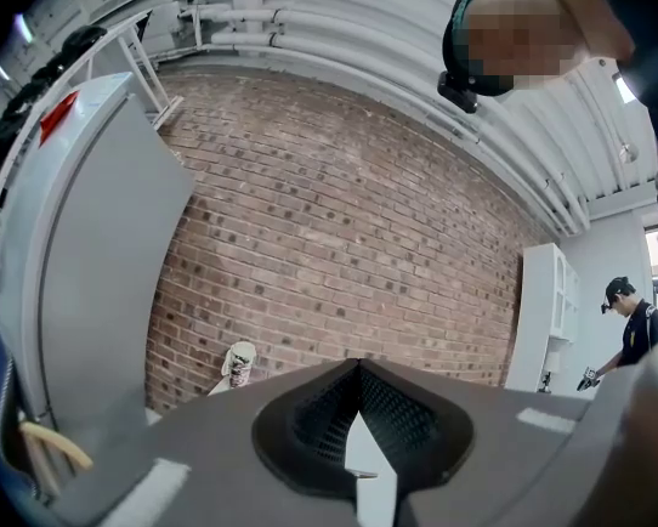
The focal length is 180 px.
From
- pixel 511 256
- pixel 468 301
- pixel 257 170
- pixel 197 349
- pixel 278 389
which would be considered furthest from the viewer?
pixel 511 256

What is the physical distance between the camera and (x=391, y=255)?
2.726 feet

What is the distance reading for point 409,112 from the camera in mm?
1001

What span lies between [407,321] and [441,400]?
843 millimetres

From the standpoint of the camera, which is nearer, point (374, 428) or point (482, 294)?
point (374, 428)

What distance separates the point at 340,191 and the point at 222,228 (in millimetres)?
548

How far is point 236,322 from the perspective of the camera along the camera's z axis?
2.292 feet

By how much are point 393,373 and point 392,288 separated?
77.5cm

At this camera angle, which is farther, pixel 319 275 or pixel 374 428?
pixel 319 275

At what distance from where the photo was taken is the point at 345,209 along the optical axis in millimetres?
829

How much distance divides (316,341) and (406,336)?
1.392 feet

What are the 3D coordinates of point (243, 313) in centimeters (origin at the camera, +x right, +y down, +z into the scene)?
(-35.0, 20.0, 70.8)

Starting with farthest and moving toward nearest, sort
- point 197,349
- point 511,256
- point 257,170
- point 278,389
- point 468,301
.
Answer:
point 511,256 > point 468,301 > point 257,170 > point 197,349 > point 278,389

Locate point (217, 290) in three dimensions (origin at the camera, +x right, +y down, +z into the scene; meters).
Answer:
(-0.457, 0.107, 0.705)

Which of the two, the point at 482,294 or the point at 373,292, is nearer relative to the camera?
the point at 373,292

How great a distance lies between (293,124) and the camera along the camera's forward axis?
0.856 meters

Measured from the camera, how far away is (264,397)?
6.6cm

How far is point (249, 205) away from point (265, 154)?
0.275m

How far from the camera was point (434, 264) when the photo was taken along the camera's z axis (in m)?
0.861

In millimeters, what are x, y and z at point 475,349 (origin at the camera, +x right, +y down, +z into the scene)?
(871, 519, 835)

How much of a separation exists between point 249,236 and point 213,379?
0.629m

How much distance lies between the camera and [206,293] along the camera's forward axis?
2.287ft

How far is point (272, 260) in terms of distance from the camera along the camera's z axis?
2.472 feet
